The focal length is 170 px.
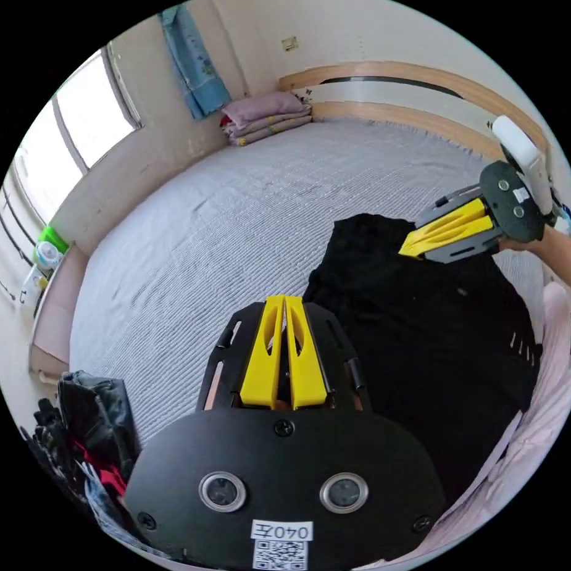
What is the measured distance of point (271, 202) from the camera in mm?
516

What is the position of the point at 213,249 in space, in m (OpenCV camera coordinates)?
(-0.202, -0.103, 0.461)

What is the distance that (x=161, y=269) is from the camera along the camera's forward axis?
1.605ft

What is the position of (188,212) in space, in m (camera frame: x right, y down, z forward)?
(-0.435, -0.330, 0.671)

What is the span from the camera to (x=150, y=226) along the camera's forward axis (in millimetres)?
756

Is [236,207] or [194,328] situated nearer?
[194,328]

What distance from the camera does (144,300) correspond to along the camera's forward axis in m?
0.435

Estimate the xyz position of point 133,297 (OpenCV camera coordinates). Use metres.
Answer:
(-0.521, 0.038, 0.461)

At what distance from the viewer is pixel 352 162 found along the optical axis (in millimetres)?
573

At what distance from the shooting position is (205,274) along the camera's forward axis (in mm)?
411

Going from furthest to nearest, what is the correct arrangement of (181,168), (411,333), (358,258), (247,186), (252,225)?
1. (181,168)
2. (247,186)
3. (252,225)
4. (358,258)
5. (411,333)

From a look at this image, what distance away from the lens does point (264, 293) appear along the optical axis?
33.4 cm

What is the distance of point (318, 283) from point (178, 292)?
35.6cm

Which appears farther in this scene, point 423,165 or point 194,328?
point 423,165

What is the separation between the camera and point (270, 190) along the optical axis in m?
0.566

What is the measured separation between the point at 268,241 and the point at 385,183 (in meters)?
0.434

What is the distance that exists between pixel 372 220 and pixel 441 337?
27.0 cm

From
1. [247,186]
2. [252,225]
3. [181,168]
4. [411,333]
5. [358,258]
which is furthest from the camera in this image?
[181,168]

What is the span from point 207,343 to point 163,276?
0.315 m

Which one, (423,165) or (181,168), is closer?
(423,165)

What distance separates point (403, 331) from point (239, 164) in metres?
1.112

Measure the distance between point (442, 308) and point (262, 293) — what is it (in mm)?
321

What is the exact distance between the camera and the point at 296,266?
35.2cm
